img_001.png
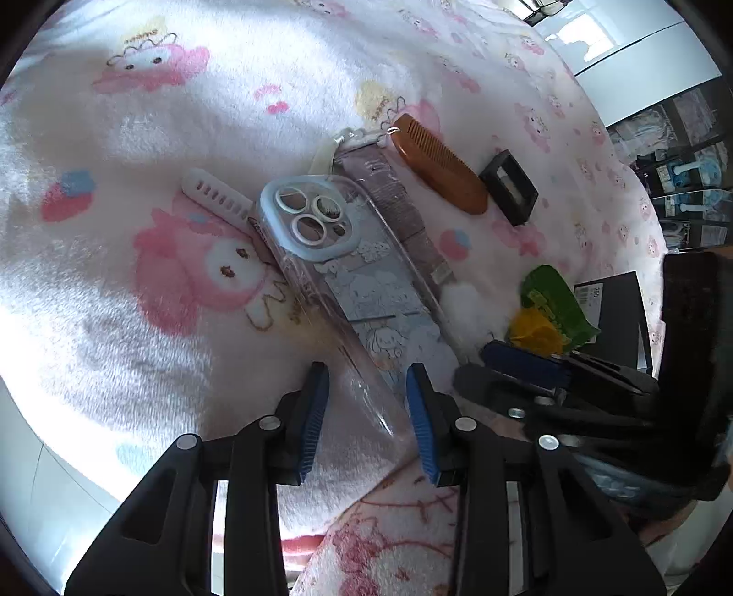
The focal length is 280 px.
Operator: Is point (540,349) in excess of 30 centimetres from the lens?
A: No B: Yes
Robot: A
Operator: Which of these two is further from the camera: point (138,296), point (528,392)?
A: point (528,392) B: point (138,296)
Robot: A
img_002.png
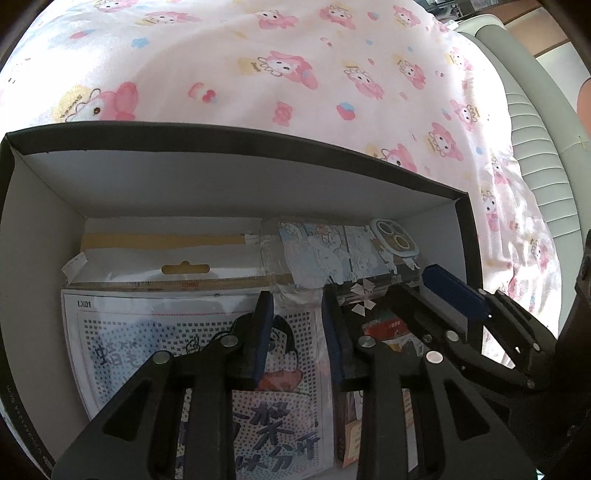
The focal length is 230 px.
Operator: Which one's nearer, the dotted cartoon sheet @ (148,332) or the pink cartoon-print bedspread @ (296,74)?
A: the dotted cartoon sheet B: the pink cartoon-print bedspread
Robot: A
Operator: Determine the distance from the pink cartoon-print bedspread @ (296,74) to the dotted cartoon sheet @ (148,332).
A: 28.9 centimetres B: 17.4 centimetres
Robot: A
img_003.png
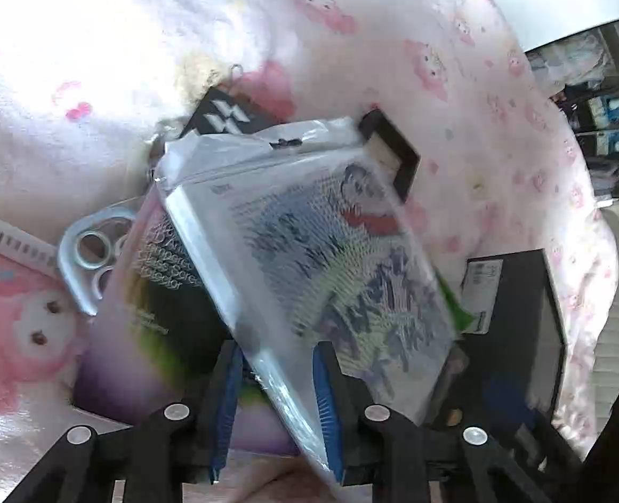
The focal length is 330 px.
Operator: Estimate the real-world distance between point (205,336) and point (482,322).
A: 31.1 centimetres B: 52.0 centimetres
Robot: A
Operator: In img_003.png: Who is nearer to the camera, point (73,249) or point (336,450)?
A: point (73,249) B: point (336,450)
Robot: B
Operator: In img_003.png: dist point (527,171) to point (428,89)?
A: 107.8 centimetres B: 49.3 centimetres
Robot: B
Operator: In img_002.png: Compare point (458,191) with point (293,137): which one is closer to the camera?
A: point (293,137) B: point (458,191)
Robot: A
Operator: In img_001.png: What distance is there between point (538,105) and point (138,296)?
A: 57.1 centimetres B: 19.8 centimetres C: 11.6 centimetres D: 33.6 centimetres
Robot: A
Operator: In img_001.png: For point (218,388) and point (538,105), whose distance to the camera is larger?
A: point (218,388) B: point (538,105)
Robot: B
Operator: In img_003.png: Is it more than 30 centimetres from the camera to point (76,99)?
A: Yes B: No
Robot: B
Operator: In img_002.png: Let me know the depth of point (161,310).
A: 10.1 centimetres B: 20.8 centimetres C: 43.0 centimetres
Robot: A
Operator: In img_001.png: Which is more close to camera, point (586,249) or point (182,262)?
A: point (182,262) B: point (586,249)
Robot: A
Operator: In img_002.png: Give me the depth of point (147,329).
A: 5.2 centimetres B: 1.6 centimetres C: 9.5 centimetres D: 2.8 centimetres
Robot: C
